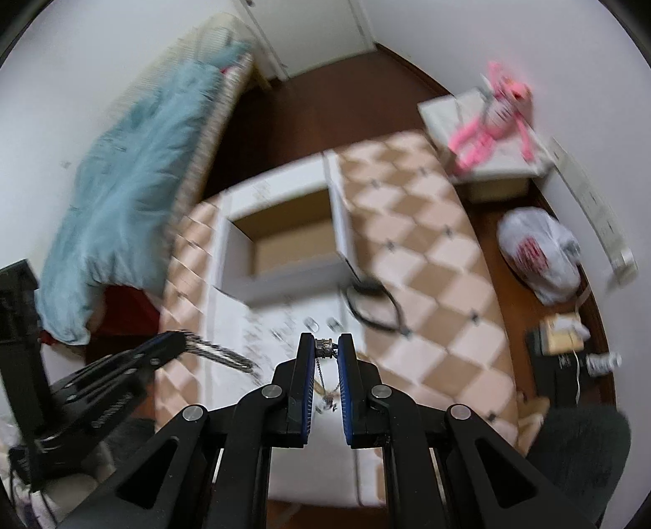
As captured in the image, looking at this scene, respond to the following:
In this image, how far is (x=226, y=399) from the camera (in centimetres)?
32.8

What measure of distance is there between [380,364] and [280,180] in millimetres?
390

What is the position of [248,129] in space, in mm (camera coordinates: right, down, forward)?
(-561, -993, 1649)

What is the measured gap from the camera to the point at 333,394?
0.29m

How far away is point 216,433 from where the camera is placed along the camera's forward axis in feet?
0.20

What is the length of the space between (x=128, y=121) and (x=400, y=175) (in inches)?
82.30

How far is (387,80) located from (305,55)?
0.95 meters

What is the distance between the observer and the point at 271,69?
6.017 feet

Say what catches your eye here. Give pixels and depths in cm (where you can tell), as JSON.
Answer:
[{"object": "plastic bag", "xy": [541, 255], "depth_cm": 47.7}, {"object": "thin silver necklace", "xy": [325, 347]}]

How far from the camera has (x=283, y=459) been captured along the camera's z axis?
10.39 inches

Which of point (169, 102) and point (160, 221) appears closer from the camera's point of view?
point (160, 221)

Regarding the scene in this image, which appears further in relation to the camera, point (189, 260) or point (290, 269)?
point (189, 260)

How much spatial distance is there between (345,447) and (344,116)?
4.982 feet

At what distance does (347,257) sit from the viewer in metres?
0.29

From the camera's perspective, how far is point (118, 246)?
454 millimetres

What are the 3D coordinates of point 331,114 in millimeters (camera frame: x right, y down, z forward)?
(39, -907, 1368)

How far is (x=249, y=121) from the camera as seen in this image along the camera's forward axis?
1.72 metres

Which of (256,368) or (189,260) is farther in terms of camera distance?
(189,260)
